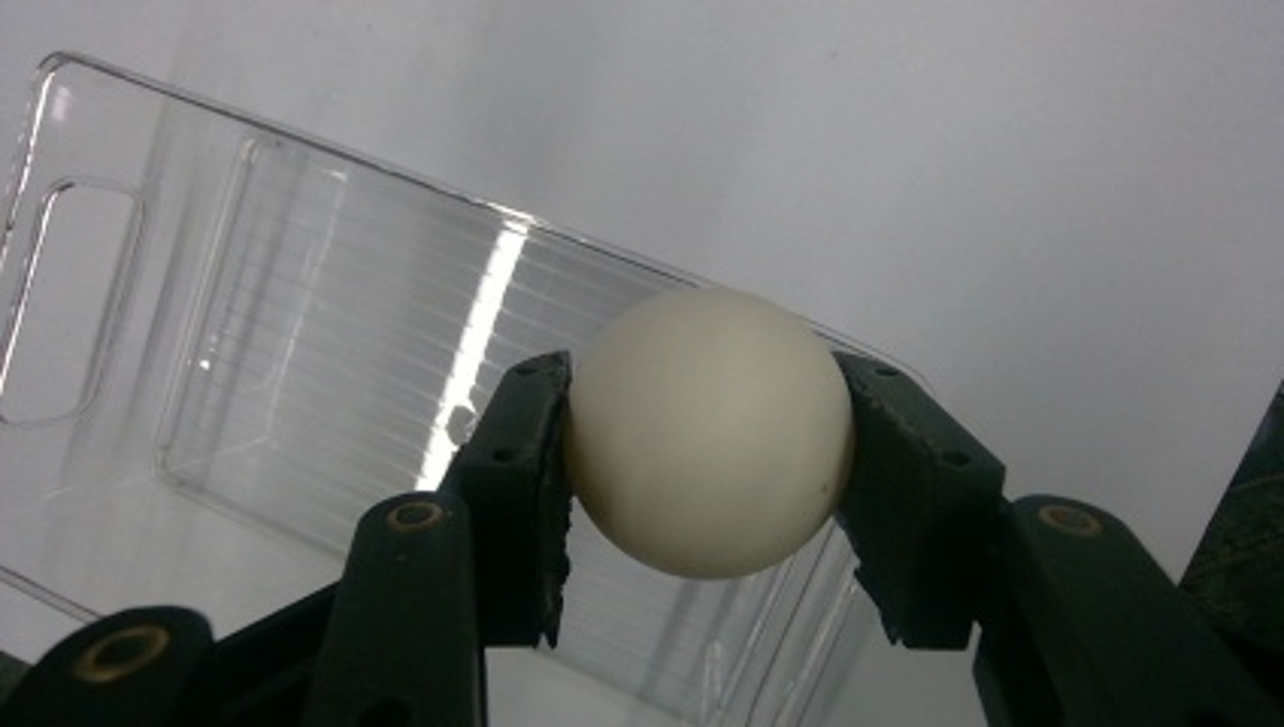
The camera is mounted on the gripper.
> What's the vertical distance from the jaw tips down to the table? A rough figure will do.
roughly 5 inches
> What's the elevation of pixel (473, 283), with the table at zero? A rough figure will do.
roughly 0 inches
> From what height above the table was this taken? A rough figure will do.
roughly 9 inches
